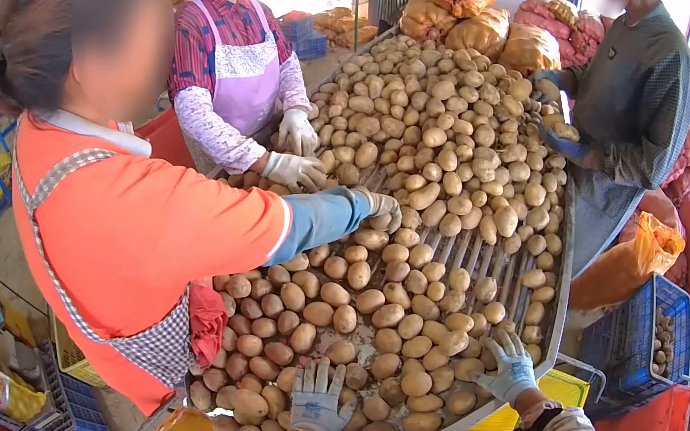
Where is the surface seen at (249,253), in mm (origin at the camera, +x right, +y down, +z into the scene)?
(-127, 51, 386)

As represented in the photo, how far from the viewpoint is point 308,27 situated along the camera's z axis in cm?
308.0

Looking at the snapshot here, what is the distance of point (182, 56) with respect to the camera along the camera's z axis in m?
0.56

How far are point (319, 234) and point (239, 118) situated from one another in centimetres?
51.2

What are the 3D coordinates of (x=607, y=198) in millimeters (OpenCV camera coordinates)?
(783, -33, 650)

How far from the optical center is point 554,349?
0.48 meters

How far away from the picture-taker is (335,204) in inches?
20.62

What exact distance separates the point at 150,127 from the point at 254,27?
86.5 centimetres

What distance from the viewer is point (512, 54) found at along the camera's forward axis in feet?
3.46

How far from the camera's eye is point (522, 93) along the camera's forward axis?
2.265 feet

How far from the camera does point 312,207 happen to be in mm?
477

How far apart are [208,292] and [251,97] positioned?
1.774 ft

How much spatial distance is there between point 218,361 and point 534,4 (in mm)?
3583

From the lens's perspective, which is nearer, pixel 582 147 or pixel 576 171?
pixel 582 147

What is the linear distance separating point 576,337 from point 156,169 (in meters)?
1.88

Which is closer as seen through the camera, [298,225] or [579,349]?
[298,225]

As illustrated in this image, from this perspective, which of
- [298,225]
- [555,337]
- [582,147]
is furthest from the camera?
[582,147]

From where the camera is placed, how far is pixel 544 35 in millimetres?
1115

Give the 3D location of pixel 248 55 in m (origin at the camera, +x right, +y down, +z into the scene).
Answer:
(-0.263, -0.423, 0.700)

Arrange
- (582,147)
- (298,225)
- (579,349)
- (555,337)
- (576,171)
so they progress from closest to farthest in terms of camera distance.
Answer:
(298,225), (555,337), (582,147), (576,171), (579,349)

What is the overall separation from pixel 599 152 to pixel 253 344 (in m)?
0.97

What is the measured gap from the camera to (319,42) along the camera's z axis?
10.646ft

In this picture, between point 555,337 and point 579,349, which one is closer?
point 555,337
